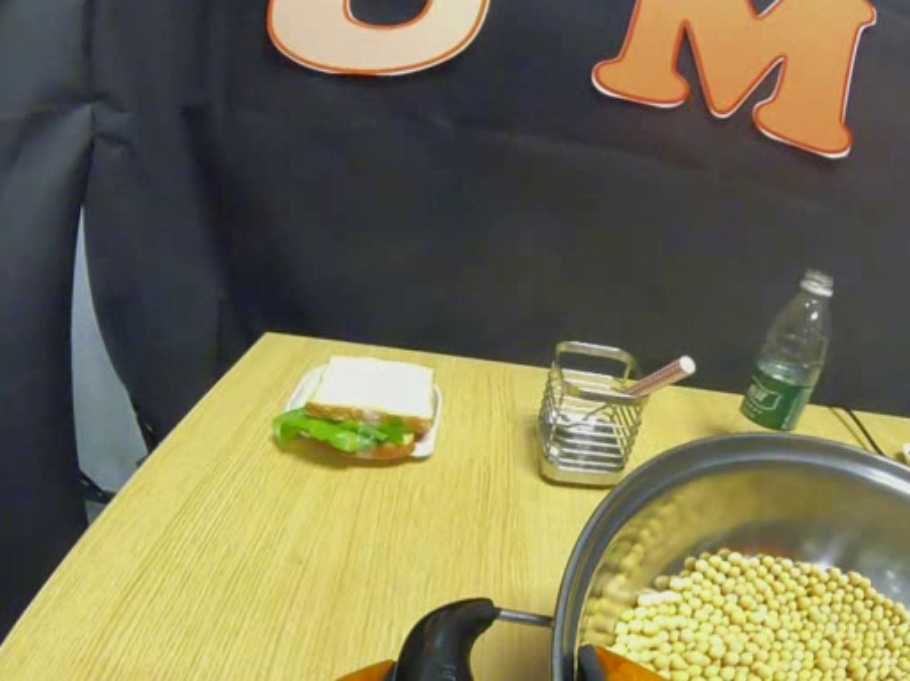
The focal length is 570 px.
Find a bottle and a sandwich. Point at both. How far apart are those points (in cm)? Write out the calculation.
Bottle: pixel (787, 369), depth ≈ 47.6 cm
Sandwich: pixel (367, 413), depth ≈ 43.6 cm
Difference across the image ≈ 37.3 cm
Depth difference = 47.6 - 43.6 = 4.0 cm
Straight-line distance = sqrt(difference across the image^2 + depth difference^2) = sqrt(37.3^2 + 4.0^2) = 37.5 cm
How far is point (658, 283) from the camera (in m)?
0.707
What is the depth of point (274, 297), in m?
0.747
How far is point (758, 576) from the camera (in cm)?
24.4
